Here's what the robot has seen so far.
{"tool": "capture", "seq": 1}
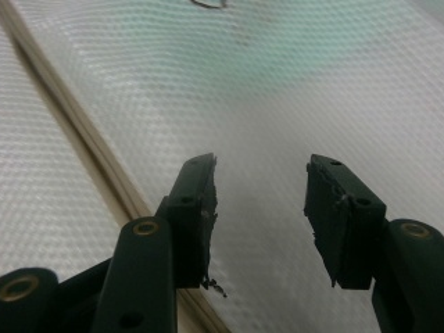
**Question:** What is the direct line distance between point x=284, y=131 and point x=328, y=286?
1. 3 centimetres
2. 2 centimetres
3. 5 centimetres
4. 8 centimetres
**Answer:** 4

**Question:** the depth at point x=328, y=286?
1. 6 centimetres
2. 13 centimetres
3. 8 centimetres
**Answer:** 2

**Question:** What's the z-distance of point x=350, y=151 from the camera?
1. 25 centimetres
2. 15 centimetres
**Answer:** 2

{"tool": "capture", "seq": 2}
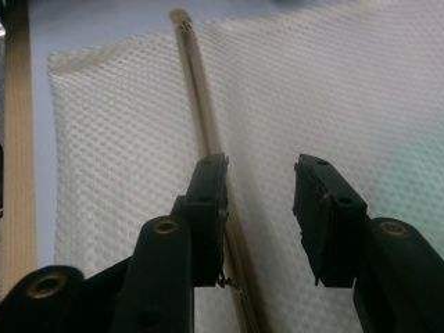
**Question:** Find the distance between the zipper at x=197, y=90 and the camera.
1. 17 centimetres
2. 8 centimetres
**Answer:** 1

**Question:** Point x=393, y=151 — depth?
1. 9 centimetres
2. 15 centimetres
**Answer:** 2

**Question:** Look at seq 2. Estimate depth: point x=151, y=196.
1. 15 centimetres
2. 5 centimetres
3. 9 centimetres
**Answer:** 1

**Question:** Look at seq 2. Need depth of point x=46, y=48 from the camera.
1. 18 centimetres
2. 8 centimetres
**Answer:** 1

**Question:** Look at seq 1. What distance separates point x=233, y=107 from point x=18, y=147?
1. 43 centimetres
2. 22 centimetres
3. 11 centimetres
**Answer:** 3

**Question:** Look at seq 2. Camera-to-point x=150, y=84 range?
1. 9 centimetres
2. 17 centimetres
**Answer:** 2

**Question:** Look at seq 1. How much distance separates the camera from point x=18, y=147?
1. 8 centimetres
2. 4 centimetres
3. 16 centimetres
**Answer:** 3

